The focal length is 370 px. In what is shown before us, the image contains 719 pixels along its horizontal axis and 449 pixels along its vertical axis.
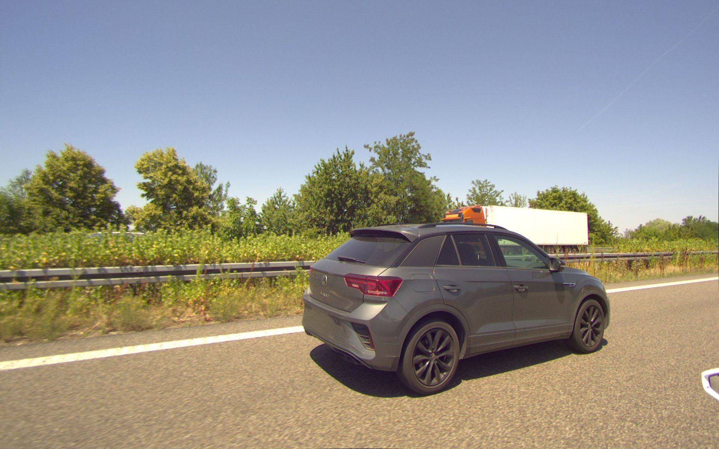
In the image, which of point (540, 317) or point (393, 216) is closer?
point (540, 317)

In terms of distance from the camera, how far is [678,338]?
16.9 feet

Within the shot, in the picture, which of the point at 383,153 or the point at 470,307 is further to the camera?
the point at 383,153

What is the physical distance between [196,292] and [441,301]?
214cm

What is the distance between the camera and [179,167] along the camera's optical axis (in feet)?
95.4

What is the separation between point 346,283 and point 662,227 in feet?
299

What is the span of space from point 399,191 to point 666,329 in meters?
38.9

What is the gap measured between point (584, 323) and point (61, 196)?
3116cm

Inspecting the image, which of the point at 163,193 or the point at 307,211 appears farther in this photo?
the point at 307,211

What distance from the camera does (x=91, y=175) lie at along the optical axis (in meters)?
25.8

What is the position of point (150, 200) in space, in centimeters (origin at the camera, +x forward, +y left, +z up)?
(2833, 1624, 197)

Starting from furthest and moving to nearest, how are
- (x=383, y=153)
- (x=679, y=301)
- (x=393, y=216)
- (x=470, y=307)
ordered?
(x=383, y=153)
(x=393, y=216)
(x=679, y=301)
(x=470, y=307)

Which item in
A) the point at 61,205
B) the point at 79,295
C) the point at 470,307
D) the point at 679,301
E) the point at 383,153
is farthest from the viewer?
the point at 383,153

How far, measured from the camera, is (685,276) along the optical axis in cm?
1269

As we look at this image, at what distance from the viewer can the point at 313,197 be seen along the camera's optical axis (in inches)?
1378

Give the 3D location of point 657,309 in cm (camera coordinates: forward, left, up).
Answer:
(708, -568, -152)

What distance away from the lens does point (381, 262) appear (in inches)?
122

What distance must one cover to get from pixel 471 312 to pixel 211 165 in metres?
39.9

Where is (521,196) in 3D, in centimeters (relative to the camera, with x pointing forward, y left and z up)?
(6254, -2692, 503)

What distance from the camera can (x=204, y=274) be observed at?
2497mm

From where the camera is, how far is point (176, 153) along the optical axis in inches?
1153

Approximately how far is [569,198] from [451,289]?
58.4 meters

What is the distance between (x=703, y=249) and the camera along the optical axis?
18.9m
